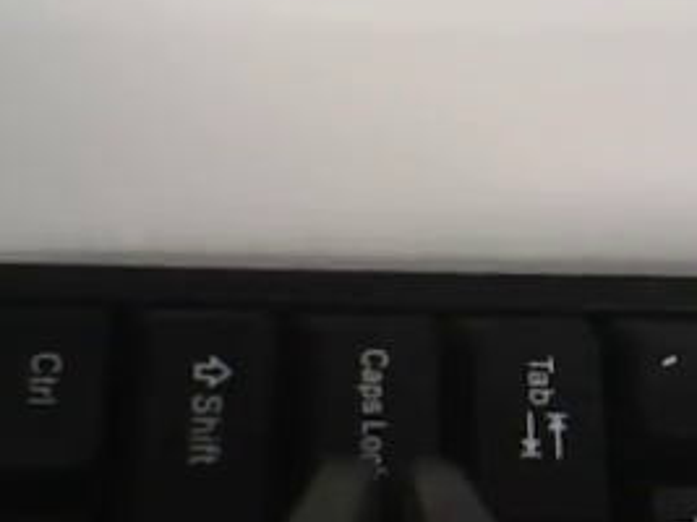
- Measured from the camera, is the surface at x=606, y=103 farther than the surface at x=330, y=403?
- yes
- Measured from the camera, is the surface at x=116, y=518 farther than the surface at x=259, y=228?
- no
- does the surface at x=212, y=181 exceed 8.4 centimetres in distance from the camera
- yes
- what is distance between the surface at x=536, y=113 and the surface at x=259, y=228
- roughly 4.4 centimetres
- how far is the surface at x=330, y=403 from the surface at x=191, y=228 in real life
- Straight line: 4.1 centimetres.
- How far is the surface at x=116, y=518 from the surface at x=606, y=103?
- Approximately 9.4 centimetres.
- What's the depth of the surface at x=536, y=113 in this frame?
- Maybe 18.6 centimetres.
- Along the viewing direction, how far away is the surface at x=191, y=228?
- Estimated at 17.6 centimetres.
